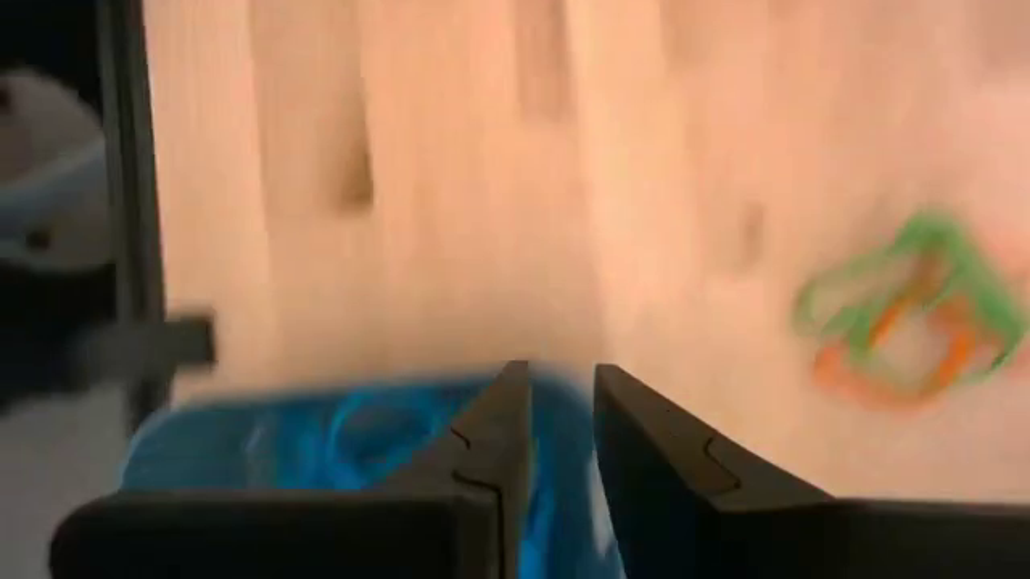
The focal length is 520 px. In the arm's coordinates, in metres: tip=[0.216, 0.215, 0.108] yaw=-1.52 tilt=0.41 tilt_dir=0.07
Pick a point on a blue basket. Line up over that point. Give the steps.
Blue basket: pixel (319, 441)
Spot straight below the gripper: (544, 348)
Offset right in the image ≈ -0.092 m
Offset up in the image ≈ -0.037 m
Image right, in the arm's axes = (cos(yaw), sin(yaw)) = (cos(-1.52), sin(-1.52)) = (0.051, -0.999)
Image up, in the arm's axes = (-sin(yaw), cos(yaw)) = (0.999, 0.051)
Move = offset right · image right + offset up · image up = -0.092 · (0.051, -0.999) + (-0.037) · (0.999, 0.051) = (-0.042, 0.090) m
Target = tip + move = (0.216, 0.215) + (-0.042, 0.090) = (0.174, 0.305) m
Length of the move = √((-0.042)² + 0.090²) = 0.099 m
Lined up already (within 0.02 m)? 0.099 ≥ 0.02, so no
